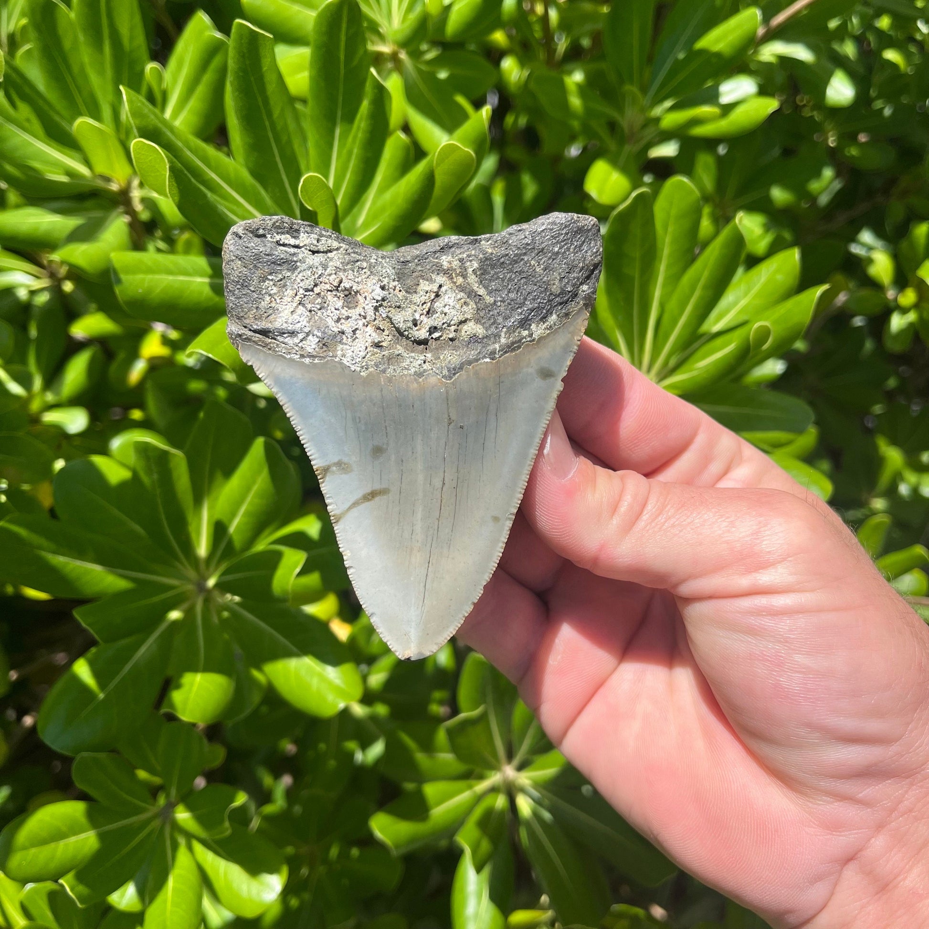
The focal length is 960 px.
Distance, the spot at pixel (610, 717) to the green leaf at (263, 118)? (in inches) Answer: Roughly 8.1 inches
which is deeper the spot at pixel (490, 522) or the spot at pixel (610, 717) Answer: The spot at pixel (610, 717)
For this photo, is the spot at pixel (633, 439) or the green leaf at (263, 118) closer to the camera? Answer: The green leaf at (263, 118)
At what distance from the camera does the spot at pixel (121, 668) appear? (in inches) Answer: Roughly 10.9 inches
